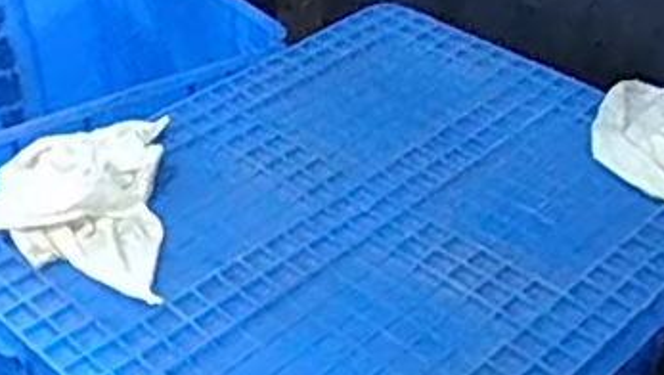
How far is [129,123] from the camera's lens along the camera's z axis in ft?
2.939

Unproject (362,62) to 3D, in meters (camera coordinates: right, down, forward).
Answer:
(0.028, -0.116, 0.992)

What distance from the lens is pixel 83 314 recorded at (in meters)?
0.746

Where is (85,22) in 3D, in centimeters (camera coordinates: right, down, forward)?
(-31.9, -21.4, 138.2)

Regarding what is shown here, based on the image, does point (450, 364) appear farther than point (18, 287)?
No

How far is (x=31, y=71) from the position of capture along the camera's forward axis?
4.566 feet

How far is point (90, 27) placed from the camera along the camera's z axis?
1.387 metres

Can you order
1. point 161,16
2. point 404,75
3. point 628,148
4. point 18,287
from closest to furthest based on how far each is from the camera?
point 18,287 → point 628,148 → point 404,75 → point 161,16

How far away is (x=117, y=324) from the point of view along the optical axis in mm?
735

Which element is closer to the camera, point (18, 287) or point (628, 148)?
point (18, 287)

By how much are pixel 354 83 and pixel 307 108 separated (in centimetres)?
6.2

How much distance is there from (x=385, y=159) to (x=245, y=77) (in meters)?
0.175

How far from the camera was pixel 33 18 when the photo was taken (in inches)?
53.51

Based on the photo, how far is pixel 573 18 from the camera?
3.379ft

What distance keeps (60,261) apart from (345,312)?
0.703 feet

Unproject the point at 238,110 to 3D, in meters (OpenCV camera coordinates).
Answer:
(-0.082, -0.068, 0.935)

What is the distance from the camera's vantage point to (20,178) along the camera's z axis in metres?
0.829

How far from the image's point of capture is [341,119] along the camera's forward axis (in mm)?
923

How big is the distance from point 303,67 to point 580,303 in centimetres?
36.7

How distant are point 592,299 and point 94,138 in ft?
1.331

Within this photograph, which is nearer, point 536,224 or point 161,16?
point 536,224

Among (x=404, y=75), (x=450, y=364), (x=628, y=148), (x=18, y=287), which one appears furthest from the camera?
(x=404, y=75)

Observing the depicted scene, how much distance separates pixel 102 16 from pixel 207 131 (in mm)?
533
